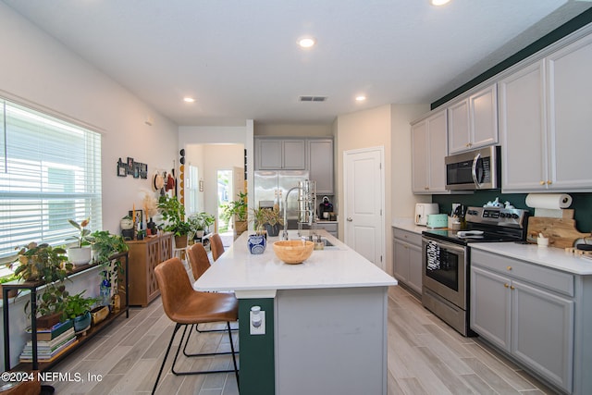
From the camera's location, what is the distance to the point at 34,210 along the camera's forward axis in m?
2.24

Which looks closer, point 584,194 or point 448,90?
point 584,194

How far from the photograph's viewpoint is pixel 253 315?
1533 mm

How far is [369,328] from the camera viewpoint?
5.25ft

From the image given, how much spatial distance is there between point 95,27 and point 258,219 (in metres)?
2.14

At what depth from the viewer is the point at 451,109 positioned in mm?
3225

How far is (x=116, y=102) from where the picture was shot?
130 inches

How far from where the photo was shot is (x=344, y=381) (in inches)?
62.3

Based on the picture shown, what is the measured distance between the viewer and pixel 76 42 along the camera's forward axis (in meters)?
2.43

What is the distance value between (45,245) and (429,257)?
354cm

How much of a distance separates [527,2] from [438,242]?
2.11m

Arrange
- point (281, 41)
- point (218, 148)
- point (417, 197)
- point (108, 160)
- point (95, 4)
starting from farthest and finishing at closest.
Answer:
1. point (218, 148)
2. point (417, 197)
3. point (108, 160)
4. point (281, 41)
5. point (95, 4)

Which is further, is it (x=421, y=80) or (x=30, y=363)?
(x=421, y=80)

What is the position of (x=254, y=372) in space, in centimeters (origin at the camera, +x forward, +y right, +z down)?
(156, -23, 100)

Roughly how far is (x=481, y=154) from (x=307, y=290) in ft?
7.65

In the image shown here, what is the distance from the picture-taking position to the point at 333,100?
3986 millimetres

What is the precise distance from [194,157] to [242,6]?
5795 millimetres

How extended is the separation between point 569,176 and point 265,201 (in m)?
3.98

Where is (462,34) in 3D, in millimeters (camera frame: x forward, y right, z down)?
(2357, 1436, -1408)

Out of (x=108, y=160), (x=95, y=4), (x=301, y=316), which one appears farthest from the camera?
(x=108, y=160)

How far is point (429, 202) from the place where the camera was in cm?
416

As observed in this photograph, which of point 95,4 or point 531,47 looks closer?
point 95,4

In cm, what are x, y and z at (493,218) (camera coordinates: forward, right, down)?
(284, 206, 22)
